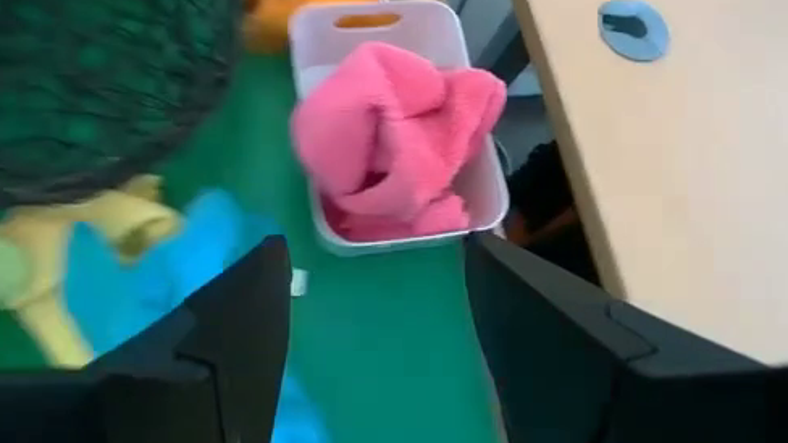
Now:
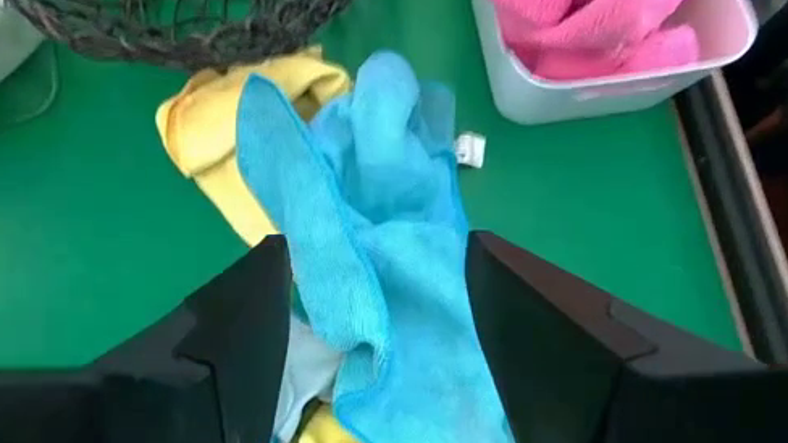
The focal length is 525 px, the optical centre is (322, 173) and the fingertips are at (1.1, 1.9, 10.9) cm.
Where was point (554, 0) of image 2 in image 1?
[350, 177]
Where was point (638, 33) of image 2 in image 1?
[420, 203]
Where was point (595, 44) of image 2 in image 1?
[386, 212]
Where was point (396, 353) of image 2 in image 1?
out of view
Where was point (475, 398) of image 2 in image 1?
out of view
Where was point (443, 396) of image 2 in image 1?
out of view
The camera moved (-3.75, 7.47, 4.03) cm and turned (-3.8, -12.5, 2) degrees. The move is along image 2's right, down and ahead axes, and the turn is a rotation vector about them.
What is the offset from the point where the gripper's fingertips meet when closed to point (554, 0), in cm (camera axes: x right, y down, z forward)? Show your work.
Match in image 1: (350, 177)
Lens distortion: small
With the camera's turn undone = (350, 177) rotated by (3.8, 12.5, -2) degrees = (468, 138)
Shift in y = 138 - 0 = 138 px
Pixels from centre = 138 - 173 = -35 px
Depth = (focal length * move down - pixels from centre * move ahead) / shift = (525 * 7.47 - (-35) * 4.03) / 138 = (3921.75 - (-141.05)) / 138 = 4062.8 / 138 = 29.4 cm
Right of the camera: about 13.1 cm
Down from the camera: about -9.8 cm
From the fingertips = (right, down, depth) - fingertips = (13.1, -9.8, 29.4) - (1.1, 1.9, 10.9) = (12.0, -11.7, 18.5) cm
If I closed now, would that point be between the fingertips? no
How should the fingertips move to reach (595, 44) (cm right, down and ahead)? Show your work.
Match in image 1: (386, 212)
Lens distortion: small
With the camera's turn undone = (386, 212) rotated by (3.8, 12.5, -2) degrees = (508, 174)
Shift in y = 174 - 44 = 130 px
Pixels from centre = 174 - 173 = 1 px
Depth = (focal length * move down - pixels from centre * move ahead) / shift = (525 * 7.47 - 1 * 4.03) / 130 = (3921.75 - 4.03) / 130 = 3917.72 / 130 = 30.1 cm
Right of the camera = (x - centre x) * depth / focal length = (595 - 322) * 30.1 / 525 = 15.7 cm
Down from the camera = (y - centre y) * depth / focal length = (44 - 173) * 30.1 / 525 = -7.4 cm
From the fingertips = (right, down, depth) - fingertips = (15.7, -7.4, 30.1) - (1.1, 1.9, 10.9) = (14.6, -9.3, 19.2) cm
If I closed now, would that point be between the fingertips? no
